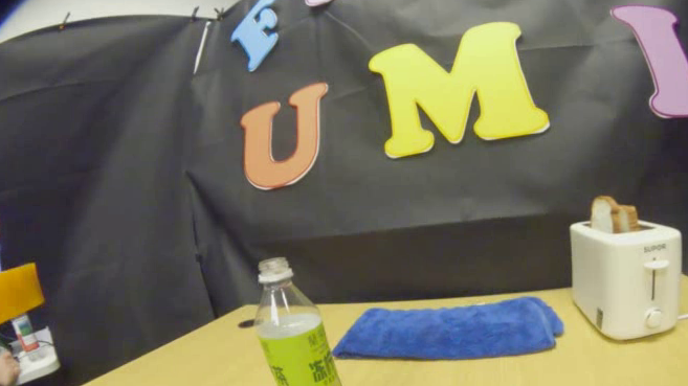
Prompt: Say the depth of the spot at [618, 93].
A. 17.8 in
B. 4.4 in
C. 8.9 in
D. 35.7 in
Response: A.

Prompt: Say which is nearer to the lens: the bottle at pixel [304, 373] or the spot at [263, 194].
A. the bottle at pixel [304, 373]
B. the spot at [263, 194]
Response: A.

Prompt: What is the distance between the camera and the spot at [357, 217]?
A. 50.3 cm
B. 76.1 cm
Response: B.

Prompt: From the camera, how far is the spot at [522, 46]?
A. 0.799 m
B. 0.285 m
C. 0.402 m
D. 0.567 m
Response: D.

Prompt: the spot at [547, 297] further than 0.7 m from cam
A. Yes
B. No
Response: B.

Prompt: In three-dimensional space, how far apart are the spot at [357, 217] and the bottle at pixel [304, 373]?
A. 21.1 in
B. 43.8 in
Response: A.

